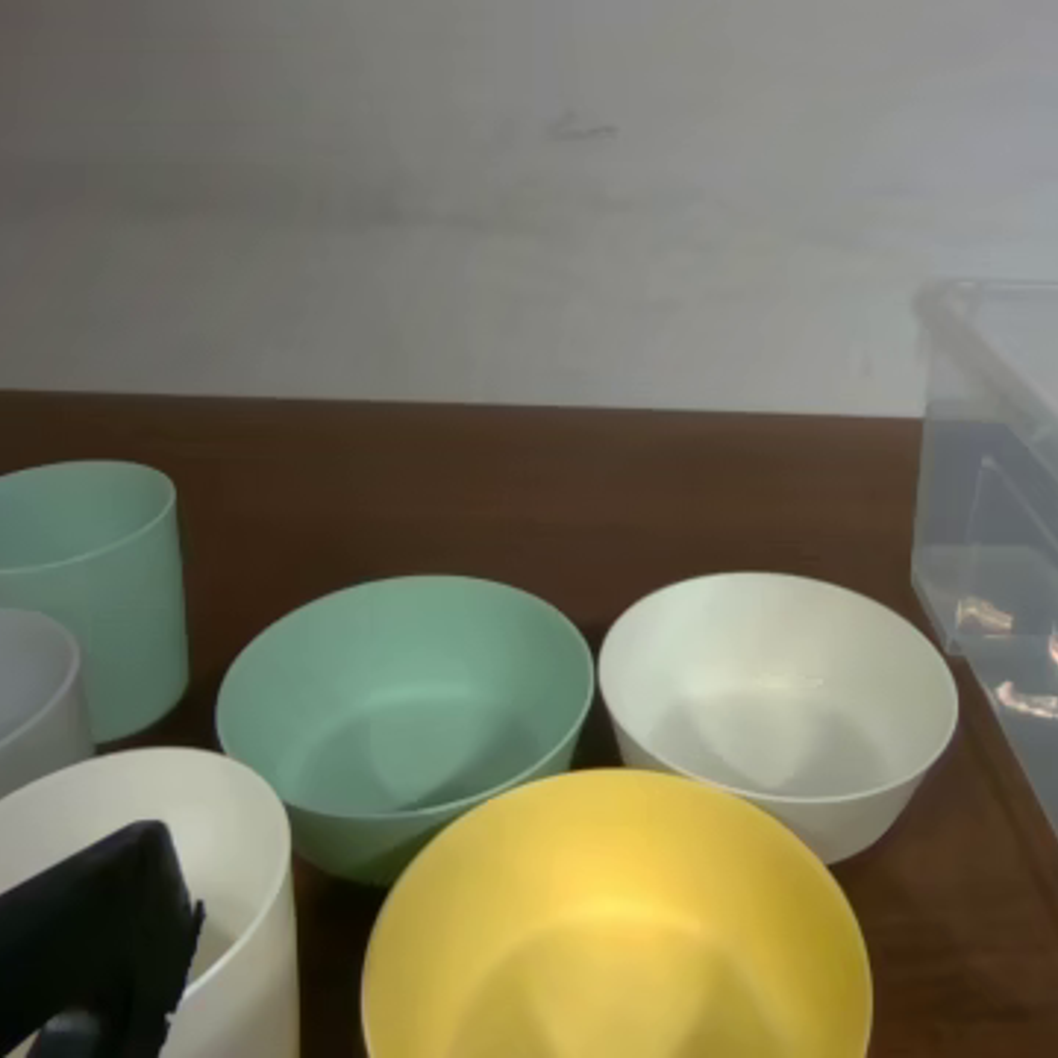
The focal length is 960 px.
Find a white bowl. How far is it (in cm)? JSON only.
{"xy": [780, 692], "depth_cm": 37.9}
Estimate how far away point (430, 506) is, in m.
0.51
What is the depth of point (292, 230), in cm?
56.9
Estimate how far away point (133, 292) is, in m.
0.59
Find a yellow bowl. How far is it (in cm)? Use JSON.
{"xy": [615, 924], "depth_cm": 28.3}
